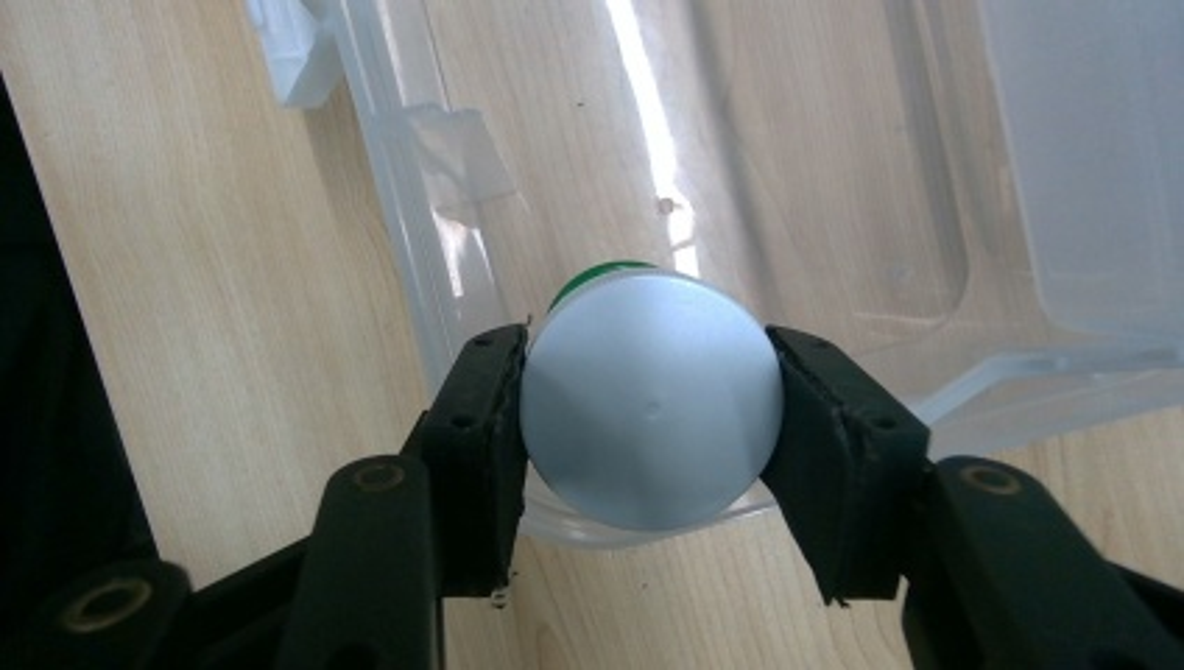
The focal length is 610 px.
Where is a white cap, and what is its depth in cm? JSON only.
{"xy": [652, 375], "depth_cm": 8.6}
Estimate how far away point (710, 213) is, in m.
0.225
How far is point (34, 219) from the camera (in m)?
0.262
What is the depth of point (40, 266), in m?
0.267
